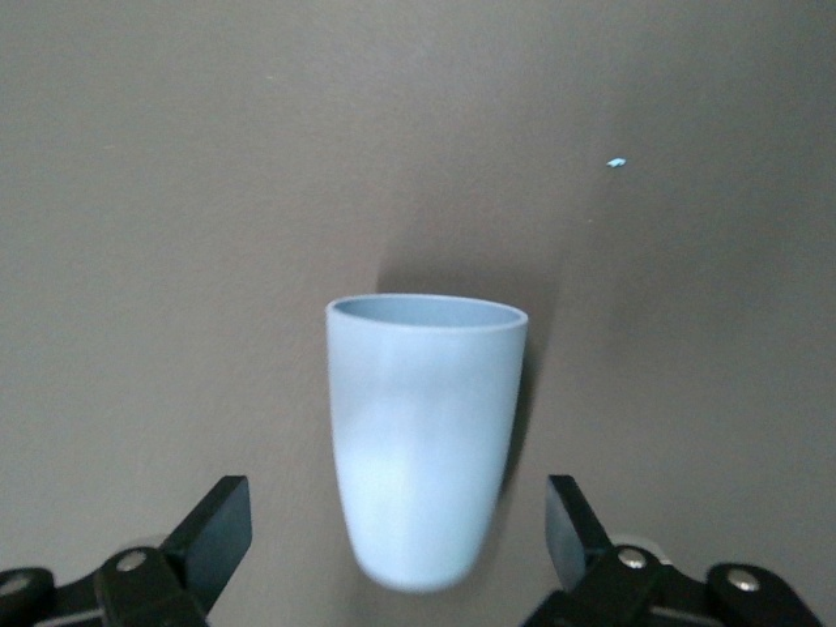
To pick up the cup, how wide is it across? Tell me briefly. It's about 3.0 inches across.
The length of the cup is what? Tell me briefly. Around 5.1 inches, longest side.
